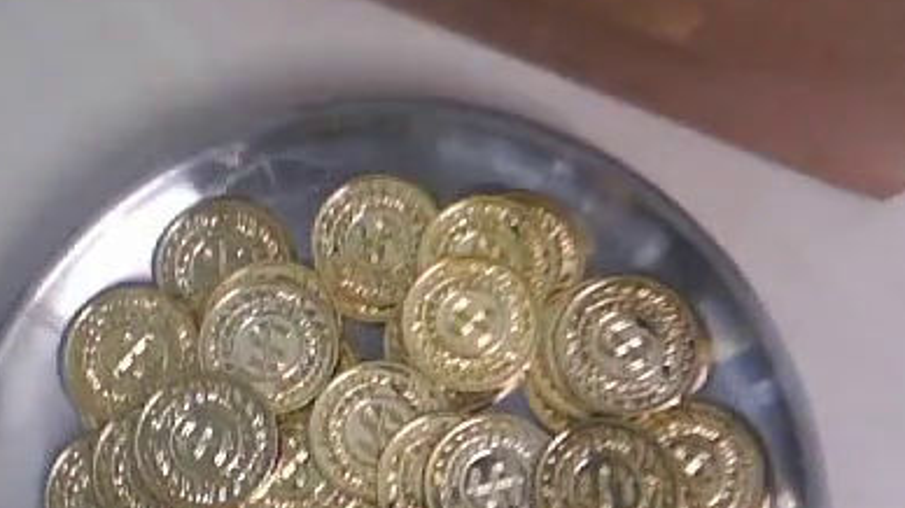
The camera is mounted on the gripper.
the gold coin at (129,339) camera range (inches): 11.2
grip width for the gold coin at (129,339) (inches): 1.3
